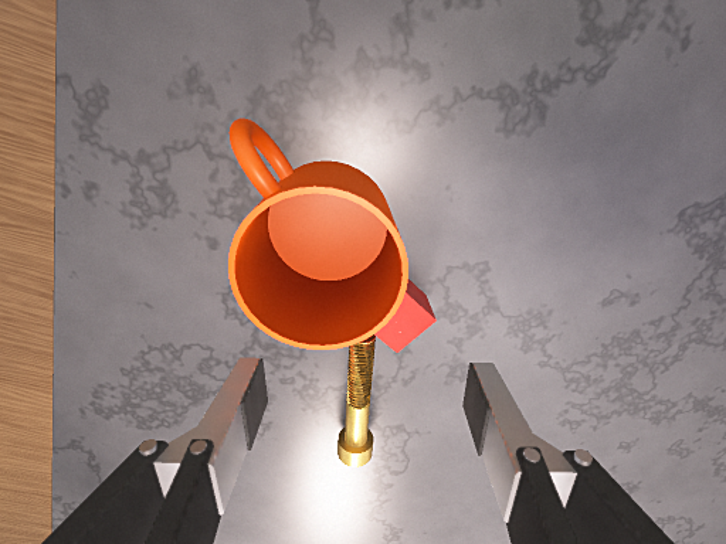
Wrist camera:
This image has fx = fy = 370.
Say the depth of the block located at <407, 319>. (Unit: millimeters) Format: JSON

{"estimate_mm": 245}

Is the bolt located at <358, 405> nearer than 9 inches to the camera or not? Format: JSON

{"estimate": false}

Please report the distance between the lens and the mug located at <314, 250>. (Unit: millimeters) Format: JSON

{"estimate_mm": 257}

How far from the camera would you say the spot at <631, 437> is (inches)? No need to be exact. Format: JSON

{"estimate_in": 14}

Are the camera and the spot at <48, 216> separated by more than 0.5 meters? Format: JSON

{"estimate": true}

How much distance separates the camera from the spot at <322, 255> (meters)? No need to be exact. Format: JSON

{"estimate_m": 0.26}

